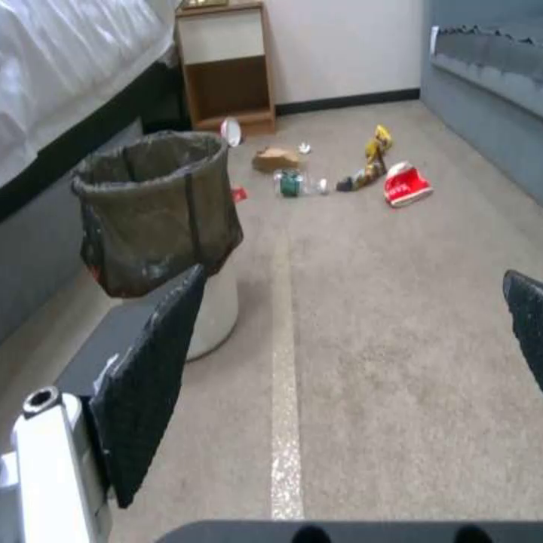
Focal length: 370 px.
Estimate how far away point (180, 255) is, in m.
0.548
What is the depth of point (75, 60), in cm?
83.6
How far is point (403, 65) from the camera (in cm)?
189.2
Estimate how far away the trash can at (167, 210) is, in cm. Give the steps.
Actual size ≈ 22.2 cm
Endpoints: (82, 225), (232, 200)
Apparent size = √((232 - 82)² + (225 - 200)²) = 152 px
Depth = focal length · actual size / apparent size = 370 · 22.2 / 152 = 54.0 cm
